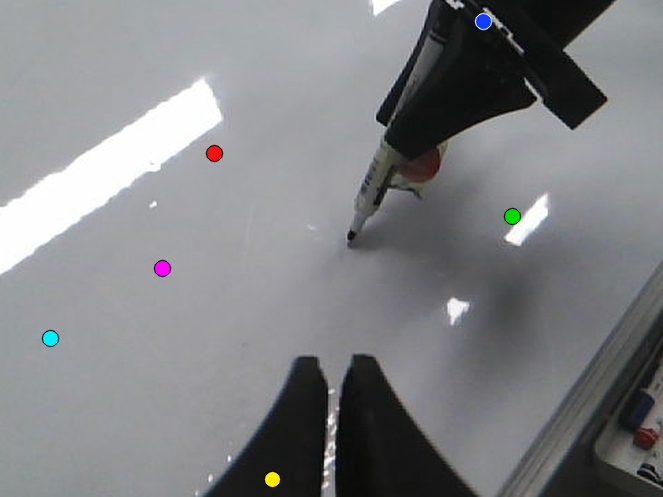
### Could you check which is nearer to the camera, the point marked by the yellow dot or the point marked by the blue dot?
the point marked by the yellow dot

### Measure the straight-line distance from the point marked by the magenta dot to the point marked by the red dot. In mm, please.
80 mm

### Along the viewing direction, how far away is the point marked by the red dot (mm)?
402 mm

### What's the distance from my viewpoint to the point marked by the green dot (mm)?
451 mm

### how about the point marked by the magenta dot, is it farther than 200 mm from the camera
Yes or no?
yes

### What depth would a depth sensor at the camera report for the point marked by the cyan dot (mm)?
334 mm

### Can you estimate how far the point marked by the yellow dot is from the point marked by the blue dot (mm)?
261 mm

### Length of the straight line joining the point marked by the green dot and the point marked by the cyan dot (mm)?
290 mm

